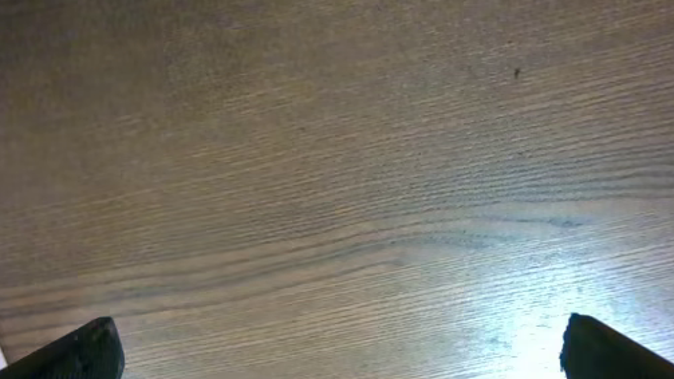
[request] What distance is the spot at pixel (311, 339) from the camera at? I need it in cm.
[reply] Around 24.0 centimetres
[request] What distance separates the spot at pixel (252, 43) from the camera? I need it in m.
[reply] Around 0.214 metres
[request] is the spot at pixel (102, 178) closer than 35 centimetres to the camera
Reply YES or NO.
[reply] YES
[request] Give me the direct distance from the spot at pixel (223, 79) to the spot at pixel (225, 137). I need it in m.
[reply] Around 0.029 metres
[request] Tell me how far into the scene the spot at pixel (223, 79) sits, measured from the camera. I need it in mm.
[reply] Around 216 millimetres
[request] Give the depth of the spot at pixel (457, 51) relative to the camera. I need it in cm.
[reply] Around 21.4 centimetres
